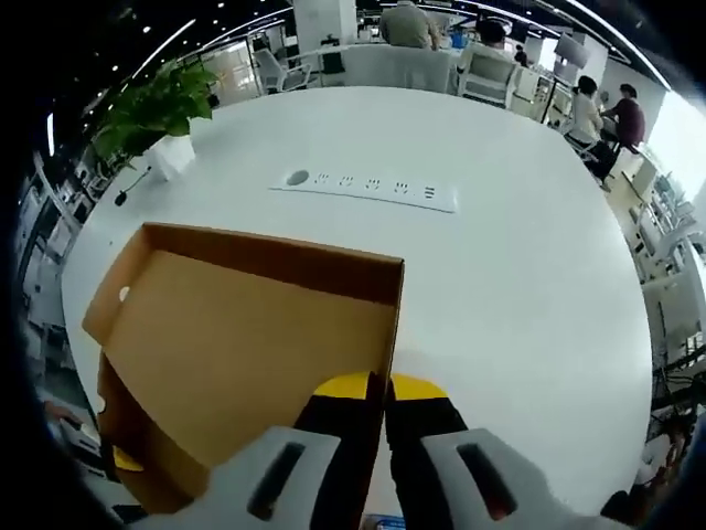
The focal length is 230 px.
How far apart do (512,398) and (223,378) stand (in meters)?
0.256

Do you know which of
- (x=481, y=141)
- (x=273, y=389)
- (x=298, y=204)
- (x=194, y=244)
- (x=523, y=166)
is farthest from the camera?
(x=481, y=141)

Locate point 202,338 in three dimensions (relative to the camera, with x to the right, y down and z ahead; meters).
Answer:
(-0.126, 0.051, 0.136)

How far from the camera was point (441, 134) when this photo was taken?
42.4 cm

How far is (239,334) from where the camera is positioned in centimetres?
13.9

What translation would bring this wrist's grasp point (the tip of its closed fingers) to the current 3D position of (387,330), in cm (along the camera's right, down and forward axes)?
(-0.1, -1.8, 1.1)

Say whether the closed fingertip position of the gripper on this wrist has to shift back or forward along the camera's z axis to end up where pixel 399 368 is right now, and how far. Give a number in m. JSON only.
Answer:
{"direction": "forward", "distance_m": 0.076}

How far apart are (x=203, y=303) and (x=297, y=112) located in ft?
2.041

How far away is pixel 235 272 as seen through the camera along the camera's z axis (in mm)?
161

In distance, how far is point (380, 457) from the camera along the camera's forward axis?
0.517ft

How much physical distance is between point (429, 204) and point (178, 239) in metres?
0.304

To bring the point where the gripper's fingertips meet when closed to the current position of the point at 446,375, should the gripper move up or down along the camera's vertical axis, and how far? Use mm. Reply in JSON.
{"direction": "down", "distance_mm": 45}

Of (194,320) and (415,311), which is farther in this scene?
(415,311)

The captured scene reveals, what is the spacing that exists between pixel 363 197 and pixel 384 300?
212mm

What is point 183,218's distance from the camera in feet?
1.085

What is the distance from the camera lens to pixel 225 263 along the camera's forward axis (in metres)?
0.160

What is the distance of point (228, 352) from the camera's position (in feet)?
0.435

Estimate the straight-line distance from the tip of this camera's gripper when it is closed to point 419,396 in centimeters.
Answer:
4.5

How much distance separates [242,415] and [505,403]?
0.753ft

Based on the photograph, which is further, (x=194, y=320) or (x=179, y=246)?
(x=179, y=246)

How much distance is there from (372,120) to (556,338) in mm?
545

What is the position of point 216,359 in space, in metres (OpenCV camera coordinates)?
(-0.109, 0.063, 0.130)

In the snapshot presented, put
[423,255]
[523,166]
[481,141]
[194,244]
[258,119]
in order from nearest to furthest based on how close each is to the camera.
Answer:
[194,244] < [423,255] < [523,166] < [481,141] < [258,119]

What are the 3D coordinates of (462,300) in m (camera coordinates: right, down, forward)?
(0.099, 0.033, 0.236)

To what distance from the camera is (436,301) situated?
0.774ft

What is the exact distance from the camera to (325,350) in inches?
5.36
